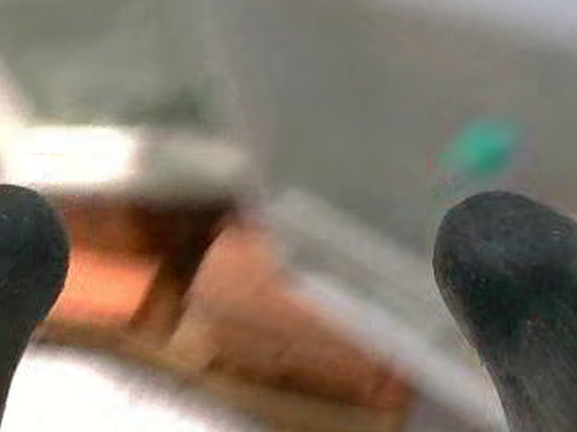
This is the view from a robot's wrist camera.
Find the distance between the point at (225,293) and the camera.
32.7 inches.
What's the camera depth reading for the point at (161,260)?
39.8 inches.
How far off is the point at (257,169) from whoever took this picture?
22.4 inches.
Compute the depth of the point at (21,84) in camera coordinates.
35.1 inches.
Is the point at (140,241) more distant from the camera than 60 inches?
No.
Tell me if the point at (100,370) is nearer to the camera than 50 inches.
Yes.
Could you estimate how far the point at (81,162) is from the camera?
36.2 inches.
